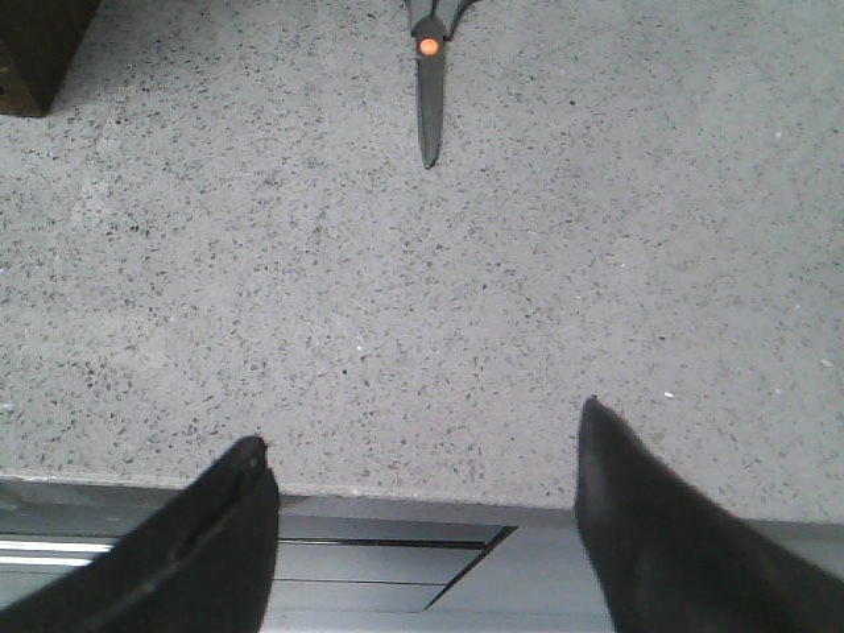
up/down move to align with the scissors @ (435, 27) (tool frame): Up 8.6 centimetres
TCP to the scissors @ (435, 27) along tool axis: 29.5 centimetres
the scissors @ (435, 27) L-R distance from jaws: Right 0.5 centimetres
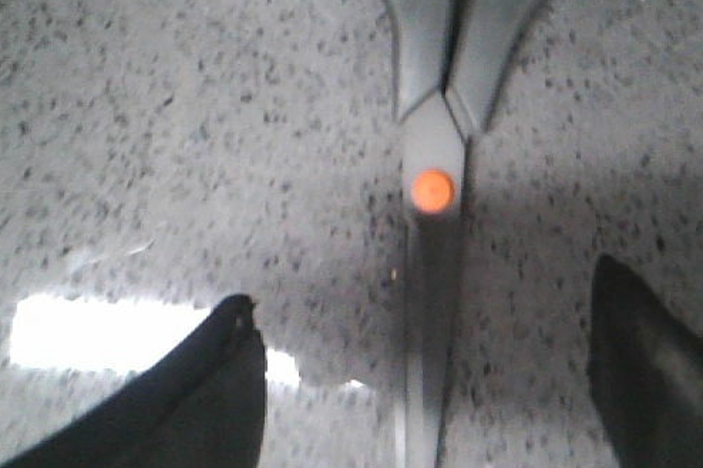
up/down move to align with the scissors @ (453, 44) (tool frame): Up 3.4 centimetres
TCP to the scissors @ (453, 44) along tool axis: 7.4 centimetres
the scissors @ (453, 44) L-R distance from jaws: Right 0.5 centimetres
